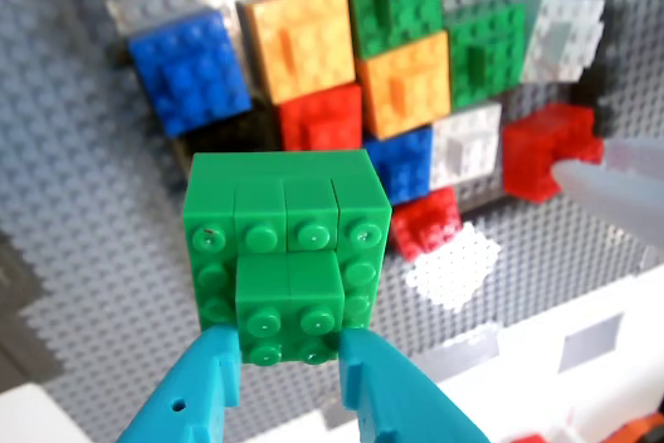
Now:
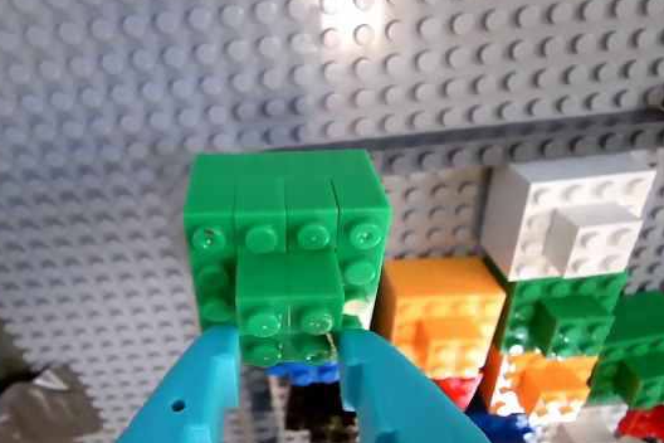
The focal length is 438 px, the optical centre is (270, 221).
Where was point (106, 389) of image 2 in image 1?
[31, 236]
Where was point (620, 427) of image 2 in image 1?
[503, 142]
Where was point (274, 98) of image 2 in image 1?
out of view
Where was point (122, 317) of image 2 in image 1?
[20, 135]
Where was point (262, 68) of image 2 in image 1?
out of view
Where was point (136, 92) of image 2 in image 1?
out of view
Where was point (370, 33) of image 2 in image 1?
out of view
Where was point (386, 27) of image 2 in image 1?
out of view
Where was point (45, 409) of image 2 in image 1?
out of view
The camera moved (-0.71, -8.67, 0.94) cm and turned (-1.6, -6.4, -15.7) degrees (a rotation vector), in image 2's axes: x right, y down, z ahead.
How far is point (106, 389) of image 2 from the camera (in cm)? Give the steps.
Same point in image 1: (31, 236)
Lens distortion: small
With the camera's turn undone = (31, 236) rotated by (1.6, 6.4, 15.7) degrees = (96, 168)
Parallax in y = 168 - 389 = -221 px
Pixels from centre = 168 - 221 = -53 px
Depth = (focal length × move down - pixels from centre × move ahead) / parallax = (438 × (-8.67) - (-53) × 0.94) / (-221) = (-3797.46 - (-49.82)) / (-221) = -3747.64 / (-221) = 17.0 cm
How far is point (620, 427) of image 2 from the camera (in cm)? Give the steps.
Same point in image 1: (503, 142)
Lens distortion: small
With the camera's turn undone = (503, 142) rotated by (1.6, 6.4, 15.7) degrees = (586, 201)
Parallax in y = 201 - 427 = -226 px
Pixels from centre = 201 - 221 = -20 px
Depth = (focal length × move down - pixels from centre × move ahead) / parallax = (438 × (-8.67) - (-20) × 0.94) / (-226) = (-3797.46 - (-18.8)) / (-226) = -3778.66 / (-226) = 16.7 cm
